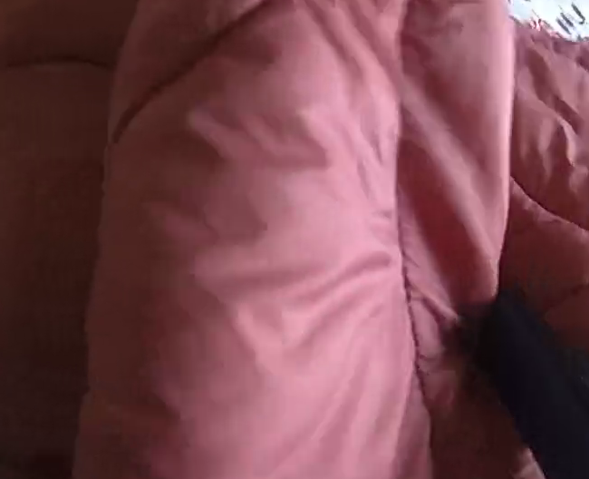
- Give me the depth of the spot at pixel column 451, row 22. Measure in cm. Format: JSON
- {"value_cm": 8.9}
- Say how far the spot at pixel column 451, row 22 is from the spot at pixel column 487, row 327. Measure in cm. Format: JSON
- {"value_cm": 5.9}
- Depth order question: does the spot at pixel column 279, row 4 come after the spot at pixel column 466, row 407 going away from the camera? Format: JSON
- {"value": false}
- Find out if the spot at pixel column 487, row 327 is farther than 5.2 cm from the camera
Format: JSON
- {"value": true}
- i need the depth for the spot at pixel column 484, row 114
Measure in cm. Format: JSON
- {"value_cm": 9.5}
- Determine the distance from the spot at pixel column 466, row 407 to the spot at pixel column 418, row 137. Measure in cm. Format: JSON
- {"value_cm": 5.5}
